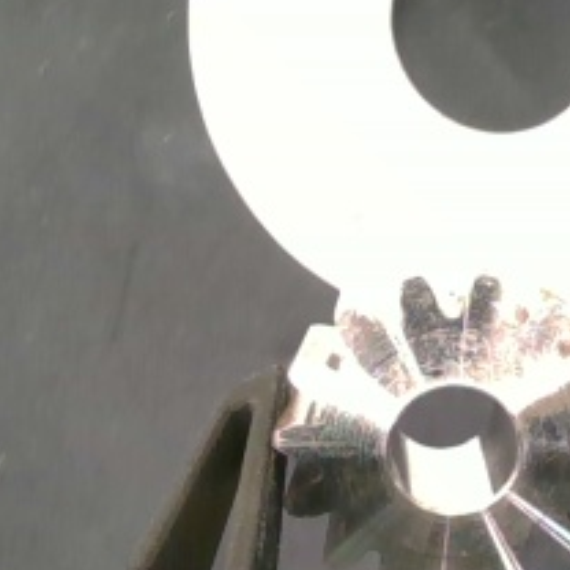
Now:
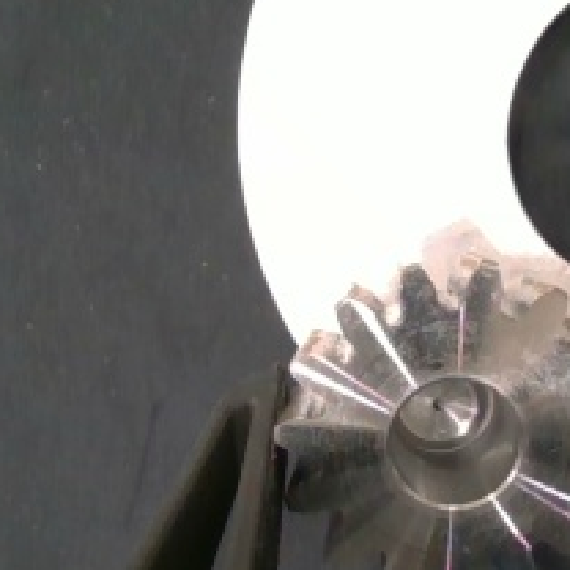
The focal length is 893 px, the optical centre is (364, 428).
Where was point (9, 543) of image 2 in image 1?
[18, 365]
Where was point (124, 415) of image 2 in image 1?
[109, 256]
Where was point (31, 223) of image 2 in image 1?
[36, 111]
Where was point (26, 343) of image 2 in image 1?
[32, 203]
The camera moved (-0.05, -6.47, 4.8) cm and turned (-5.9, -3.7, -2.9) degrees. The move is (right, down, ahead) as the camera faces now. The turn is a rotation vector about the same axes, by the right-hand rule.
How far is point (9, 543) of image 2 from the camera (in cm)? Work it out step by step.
In image 1: (18, 365)
Lens distortion: small
Without the rotation = (18, 365) rotated by (5.9, 3.7, 2.9) degrees = (85, 258)
Shift in y = 258 - 543 = -285 px
Pixels from centre = 258 - 428 = -170 px
Depth = (focal length × move down - pixels from centre × move ahead) / shift = (893 × (-6.47) - (-170) × 4.8) / (-285) = (-5777.71 - (-816)) / (-285) = -4961.71 / (-285) = 17.4 cm
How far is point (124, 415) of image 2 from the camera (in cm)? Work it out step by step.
In image 1: (109, 256)
Lens distortion: small
Without the rotation = (109, 256) rotated by (5.9, 3.7, 2.9) degrees = (176, 150)
Shift in y = 150 - 415 = -265 px
Pixels from centre = 150 - 428 = -278 px
Depth = (focal length × move down - pixels from centre × move ahead) / shift = (893 × (-6.47) - (-278) × 4.8) / (-265) = (-5777.71 - (-1334.4)) / (-265) = -4443.31 / (-265) = 16.8 cm
